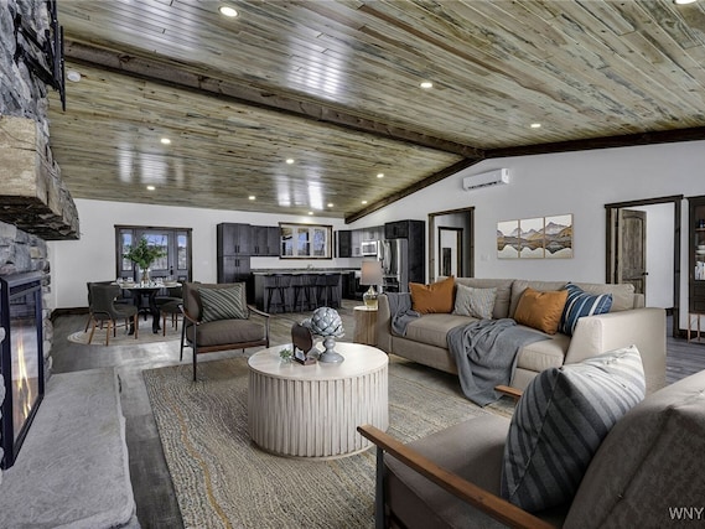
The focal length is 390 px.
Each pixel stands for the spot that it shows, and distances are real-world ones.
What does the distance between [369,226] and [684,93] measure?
6.95 meters

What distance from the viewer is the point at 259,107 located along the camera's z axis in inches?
168

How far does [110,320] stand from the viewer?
5.12 m

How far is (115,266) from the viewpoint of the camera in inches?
334

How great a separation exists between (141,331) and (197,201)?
3714 mm

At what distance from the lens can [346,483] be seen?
195 cm

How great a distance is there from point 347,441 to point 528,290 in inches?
88.8

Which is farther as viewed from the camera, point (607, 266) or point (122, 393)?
point (607, 266)

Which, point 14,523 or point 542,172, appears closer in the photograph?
point 14,523

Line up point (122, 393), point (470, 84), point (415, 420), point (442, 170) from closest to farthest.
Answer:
point (415, 420), point (122, 393), point (470, 84), point (442, 170)

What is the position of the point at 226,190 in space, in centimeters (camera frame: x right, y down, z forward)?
(-256, -151, 783)

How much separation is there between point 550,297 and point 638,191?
3.35m

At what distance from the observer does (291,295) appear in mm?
8411

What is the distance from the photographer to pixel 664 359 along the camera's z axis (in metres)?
3.23

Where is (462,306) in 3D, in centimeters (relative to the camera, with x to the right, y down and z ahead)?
(113, 43, 401)

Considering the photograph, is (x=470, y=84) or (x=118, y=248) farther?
(x=118, y=248)

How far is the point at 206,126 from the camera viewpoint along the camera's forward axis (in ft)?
16.1

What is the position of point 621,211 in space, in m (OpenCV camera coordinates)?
(3.93, -0.78, 5.74)

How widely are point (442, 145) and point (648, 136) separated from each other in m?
2.67

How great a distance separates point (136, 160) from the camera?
5.88 m

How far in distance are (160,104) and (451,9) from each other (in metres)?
3.20

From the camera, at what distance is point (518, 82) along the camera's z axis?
150 inches

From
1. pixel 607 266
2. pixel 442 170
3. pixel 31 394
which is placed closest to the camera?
pixel 31 394
